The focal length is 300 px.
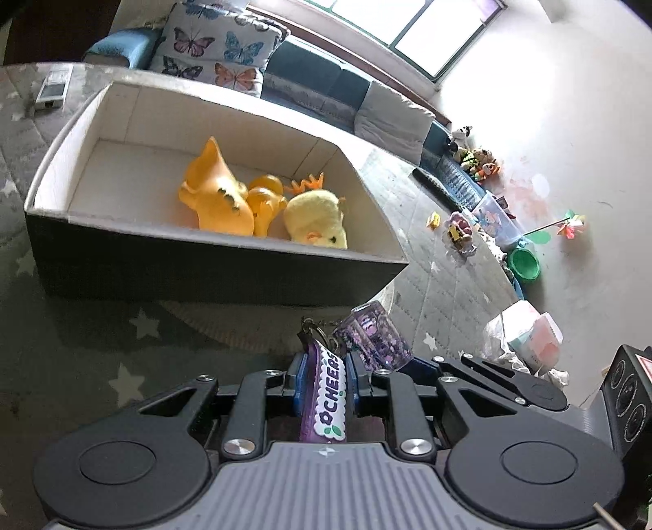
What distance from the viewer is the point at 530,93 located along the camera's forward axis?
169.0 cm

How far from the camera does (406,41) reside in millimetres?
2099

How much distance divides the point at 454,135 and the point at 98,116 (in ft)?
8.796

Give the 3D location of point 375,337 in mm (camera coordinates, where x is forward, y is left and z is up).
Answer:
(177, -28, -30)

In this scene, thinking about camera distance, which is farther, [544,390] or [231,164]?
[231,164]

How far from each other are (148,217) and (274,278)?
0.120m

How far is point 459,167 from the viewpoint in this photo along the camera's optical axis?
2147mm

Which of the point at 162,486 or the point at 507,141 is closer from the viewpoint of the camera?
the point at 162,486

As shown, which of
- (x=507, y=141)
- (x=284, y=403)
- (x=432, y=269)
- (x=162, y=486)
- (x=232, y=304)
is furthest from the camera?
(x=507, y=141)

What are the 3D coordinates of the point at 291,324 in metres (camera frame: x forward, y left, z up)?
(0.235, 0.029, -0.029)

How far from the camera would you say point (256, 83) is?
1.242 metres

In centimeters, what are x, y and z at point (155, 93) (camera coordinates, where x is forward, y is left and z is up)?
(20.5, 16.2, 18.0)

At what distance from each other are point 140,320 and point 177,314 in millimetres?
26

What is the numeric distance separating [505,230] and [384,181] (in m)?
1.646

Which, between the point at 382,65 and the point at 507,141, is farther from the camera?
the point at 382,65

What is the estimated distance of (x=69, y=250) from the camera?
11.3cm

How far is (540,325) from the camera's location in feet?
1.326

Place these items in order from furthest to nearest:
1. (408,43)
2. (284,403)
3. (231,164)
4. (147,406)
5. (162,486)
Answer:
1. (408,43)
2. (231,164)
3. (284,403)
4. (147,406)
5. (162,486)

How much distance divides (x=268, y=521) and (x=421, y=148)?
2.338 meters

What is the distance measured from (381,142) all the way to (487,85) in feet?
4.567

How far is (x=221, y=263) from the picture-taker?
16.6 centimetres

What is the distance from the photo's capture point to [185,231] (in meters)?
0.141

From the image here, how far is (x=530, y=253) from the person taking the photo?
1.731 m
